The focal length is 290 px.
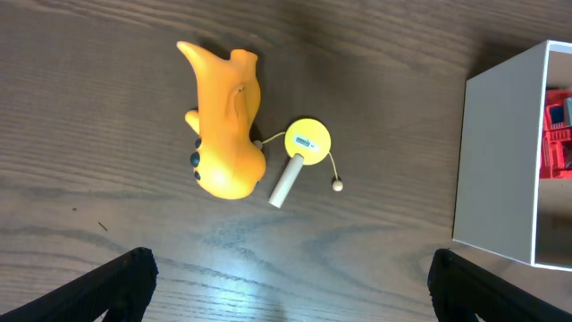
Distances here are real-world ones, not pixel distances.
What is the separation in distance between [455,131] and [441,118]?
2.2 cm

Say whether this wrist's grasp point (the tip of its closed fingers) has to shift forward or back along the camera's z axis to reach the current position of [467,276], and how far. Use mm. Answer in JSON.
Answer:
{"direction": "back", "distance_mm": 21}

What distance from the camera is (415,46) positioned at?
1.108 feet

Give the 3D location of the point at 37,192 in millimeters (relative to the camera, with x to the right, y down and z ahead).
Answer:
(-265, 33, 303)

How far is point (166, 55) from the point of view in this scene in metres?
0.320

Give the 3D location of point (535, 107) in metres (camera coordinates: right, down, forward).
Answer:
(0.202, -0.044, 0.234)

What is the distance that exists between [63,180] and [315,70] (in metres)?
0.297

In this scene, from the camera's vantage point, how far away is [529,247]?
0.722 feet

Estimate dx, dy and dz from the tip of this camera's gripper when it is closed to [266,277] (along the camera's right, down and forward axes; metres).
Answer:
(-0.022, 0.091, 0.216)

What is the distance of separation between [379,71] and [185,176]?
0.813 feet

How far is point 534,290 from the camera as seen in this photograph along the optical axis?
0.329 meters

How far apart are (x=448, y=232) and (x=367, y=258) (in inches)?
3.84

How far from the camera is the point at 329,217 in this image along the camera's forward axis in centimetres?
31.9

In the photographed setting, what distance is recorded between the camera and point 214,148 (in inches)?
9.92

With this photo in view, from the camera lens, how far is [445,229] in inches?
12.83

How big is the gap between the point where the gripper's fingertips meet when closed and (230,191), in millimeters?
175

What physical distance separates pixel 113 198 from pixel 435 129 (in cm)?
36.5

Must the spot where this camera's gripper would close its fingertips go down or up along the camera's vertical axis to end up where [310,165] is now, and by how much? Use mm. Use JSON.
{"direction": "up", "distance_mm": 30}

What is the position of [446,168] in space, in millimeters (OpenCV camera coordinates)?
(181, 8, 331)

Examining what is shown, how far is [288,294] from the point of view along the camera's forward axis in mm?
311

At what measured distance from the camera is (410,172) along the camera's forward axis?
0.328 m

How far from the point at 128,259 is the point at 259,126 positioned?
0.247 metres

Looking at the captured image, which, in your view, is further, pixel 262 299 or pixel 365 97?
pixel 365 97
